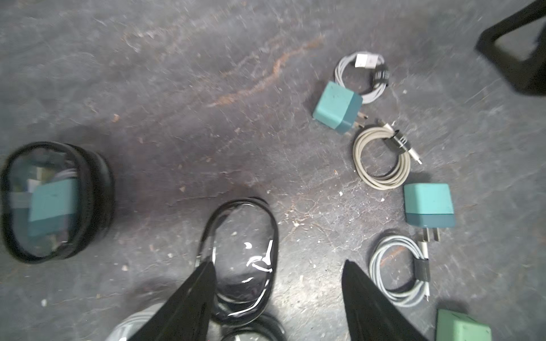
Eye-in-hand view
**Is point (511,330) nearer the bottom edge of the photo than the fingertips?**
Yes.

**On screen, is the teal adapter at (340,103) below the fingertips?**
No.

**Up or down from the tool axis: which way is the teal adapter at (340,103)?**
Move up.

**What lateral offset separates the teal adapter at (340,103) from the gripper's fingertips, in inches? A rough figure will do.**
3in to the right, roughly.

